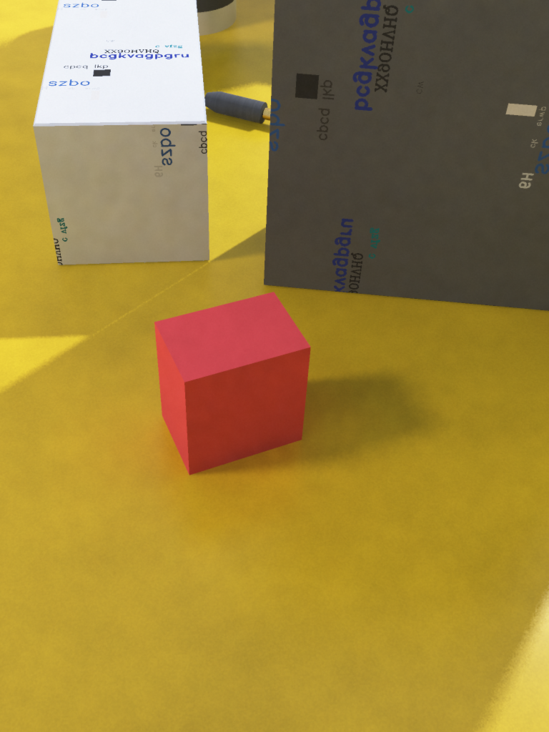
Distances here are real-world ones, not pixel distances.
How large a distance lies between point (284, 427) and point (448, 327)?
97 millimetres

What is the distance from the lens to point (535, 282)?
35.0cm

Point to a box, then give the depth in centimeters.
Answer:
(124, 133), 32.7 centimeters

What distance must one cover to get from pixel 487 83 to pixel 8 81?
31.0 centimetres

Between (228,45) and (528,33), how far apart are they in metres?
0.296

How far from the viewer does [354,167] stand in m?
0.320

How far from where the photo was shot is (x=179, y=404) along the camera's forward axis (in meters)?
0.275

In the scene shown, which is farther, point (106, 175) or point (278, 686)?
point (106, 175)

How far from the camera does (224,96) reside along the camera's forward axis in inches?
18.21

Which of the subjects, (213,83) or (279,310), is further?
(213,83)

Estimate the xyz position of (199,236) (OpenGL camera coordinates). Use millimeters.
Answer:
(-33, 56, -366)

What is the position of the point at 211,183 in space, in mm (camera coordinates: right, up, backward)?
(-32, 92, -421)

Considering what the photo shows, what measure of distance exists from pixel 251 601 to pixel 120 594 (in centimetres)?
4.1

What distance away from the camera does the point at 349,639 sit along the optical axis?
0.250m

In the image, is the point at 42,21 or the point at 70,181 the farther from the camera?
the point at 42,21

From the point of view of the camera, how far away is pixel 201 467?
0.953ft

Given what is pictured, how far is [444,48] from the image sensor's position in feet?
0.934

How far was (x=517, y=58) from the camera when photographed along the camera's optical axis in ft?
0.934
